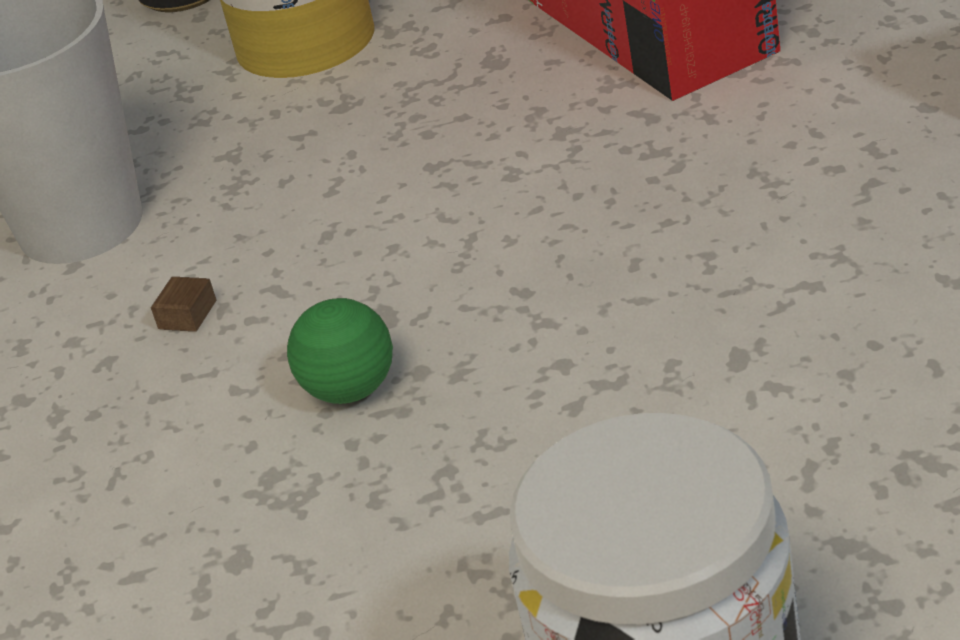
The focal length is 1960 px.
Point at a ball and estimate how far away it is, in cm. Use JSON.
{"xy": [339, 350], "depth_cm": 77.4}
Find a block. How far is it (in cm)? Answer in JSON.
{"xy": [183, 304], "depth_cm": 85.2}
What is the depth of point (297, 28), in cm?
100.6
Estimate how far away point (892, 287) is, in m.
0.800
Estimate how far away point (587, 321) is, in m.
0.817
